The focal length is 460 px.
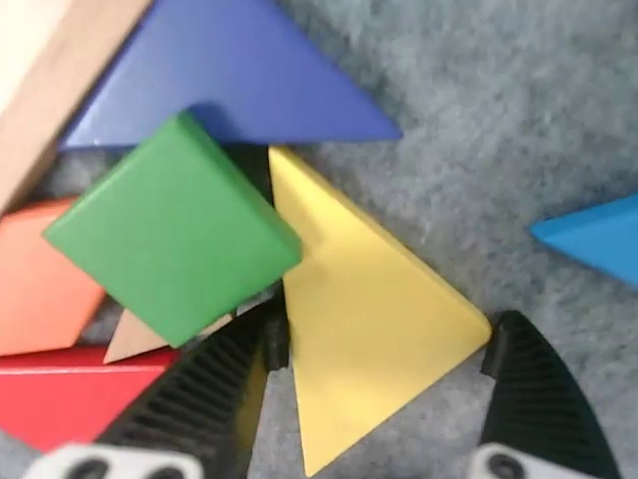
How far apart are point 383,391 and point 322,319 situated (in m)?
0.026

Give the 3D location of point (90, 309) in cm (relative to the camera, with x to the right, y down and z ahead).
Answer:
(-5.2, 1.6, 10.6)

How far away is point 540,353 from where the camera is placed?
100 mm

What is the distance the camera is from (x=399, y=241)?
0.355ft

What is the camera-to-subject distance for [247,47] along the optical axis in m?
0.084

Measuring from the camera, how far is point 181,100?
8.8 centimetres

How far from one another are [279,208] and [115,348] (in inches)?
2.18

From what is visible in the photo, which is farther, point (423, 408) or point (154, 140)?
point (423, 408)

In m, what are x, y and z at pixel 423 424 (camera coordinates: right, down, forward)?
(0.029, 0.052, 0.132)

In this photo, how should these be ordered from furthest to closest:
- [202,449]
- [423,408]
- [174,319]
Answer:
[423,408] > [174,319] > [202,449]

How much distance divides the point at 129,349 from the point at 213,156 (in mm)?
57

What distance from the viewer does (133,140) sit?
9.1 centimetres

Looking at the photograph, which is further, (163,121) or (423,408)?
(423,408)

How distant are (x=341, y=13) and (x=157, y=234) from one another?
0.055 metres

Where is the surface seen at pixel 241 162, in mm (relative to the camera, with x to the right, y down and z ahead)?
(-17, -17, 101)

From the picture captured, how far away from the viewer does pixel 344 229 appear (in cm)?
9.6

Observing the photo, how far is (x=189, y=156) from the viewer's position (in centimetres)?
8.2

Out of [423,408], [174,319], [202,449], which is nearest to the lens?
[202,449]

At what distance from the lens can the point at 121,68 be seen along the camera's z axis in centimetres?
8.6

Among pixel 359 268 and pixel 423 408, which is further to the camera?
pixel 423 408

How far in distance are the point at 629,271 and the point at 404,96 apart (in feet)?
0.205

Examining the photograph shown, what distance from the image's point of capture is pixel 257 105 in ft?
0.289

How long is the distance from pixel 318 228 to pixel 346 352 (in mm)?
33
